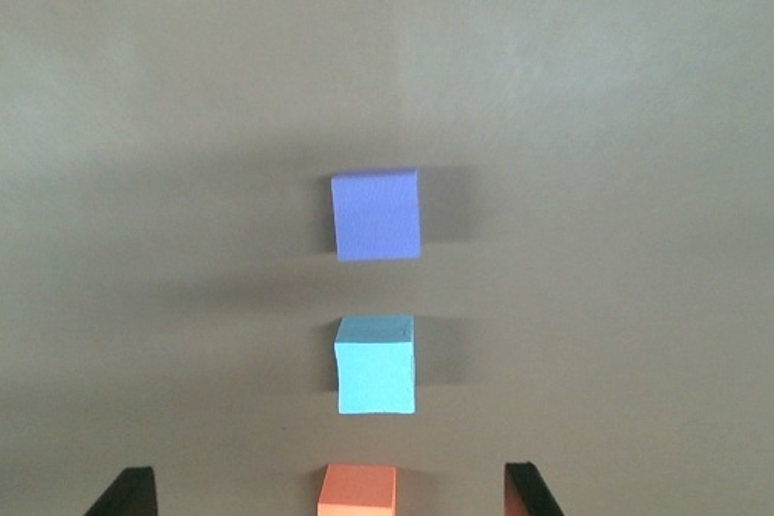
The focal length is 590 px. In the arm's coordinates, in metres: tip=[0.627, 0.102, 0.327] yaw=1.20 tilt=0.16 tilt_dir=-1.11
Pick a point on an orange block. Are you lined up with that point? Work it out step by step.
Orange block: pixel (357, 499)
Where the gripper would land: (392, 255)
Gap right in the picture ≈ -0.030 m
Gap up in the picture ≈ -0.213 m
Picture right, in the arm's axes = (cos(yaw), sin(yaw)) = (cos(1.20), sin(1.20)) = (0.362, 0.932)
Picture up, in the arm's axes = (-sin(yaw), cos(yaw)) = (-0.932, 0.362)
Move = gap right × picture right + gap up × picture up = -0.030 × (0.362, 0.932) + (-0.213) × (-0.932, 0.362) = (0.188, -0.105) m
New position = tip + move = (0.627, 0.102) + (0.188, -0.105) = (0.815, -0.003) m
Length of the move = √(0.188² + (-0.105)²) = 0.215 m
Lined up (within 0.02 m)? 0.215 ≥ 0.02, so no
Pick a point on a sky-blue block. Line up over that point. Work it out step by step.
Sky-blue block: pixel (374, 344)
Where the gripper would land: (392, 255)
Gap right in the picture ≈ -0.013 m
Gap up in the picture ≈ -0.068 m
Picture right, in the arm's axes = (cos(yaw), sin(yaw)) = (cos(1.20), sin(1.20)) = (0.362, 0.932)
Picture up, in the arm's axes = (-sin(yaw), cos(yaw)) = (-0.932, 0.362)
Move = gap right × picture right + gap up × picture up = -0.013 × (0.362, 0.932) + (-0.068) × (-0.932, 0.362) = (0.059, -0.037) m
New position = tip + move = (0.627, 0.102) + (0.059, -0.037) = (0.686, 0.065) m
Length of the move = √(0.059² + (-0.037)²) = 0.070 m
Lined up already (within 0.02 m)? 0.070 ≥ 0.02, so no
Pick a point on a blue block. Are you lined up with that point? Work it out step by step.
Blue block: pixel (377, 202)
Where the gripper would land: (392, 255)
Gap right in the picture ≈ -0.009 m
Gap up in the picture ≈ 0.038 m
Picture right, in the arm's axes = (cos(yaw), sin(yaw)) = (cos(1.20), sin(1.20)) = (0.362, 0.932)
Picture up, in the arm's axes = (-sin(yaw), cos(yaw)) = (-0.932, 0.362)
Move = gap right × picture right + gap up × picture up = -0.009 × (0.362, 0.932) + 0.038 × (-0.932, 0.362) = (-0.039, 0.005) m
New position = tip + move = (0.627, 0.102) + (-0.039, 0.005) = (0.588, 0.107) m
Length of the move = √((-0.039)² + 0.005²) = 0.039 m
Lined up (within 0.02 m)? 0.039 ≥ 0.02, so no
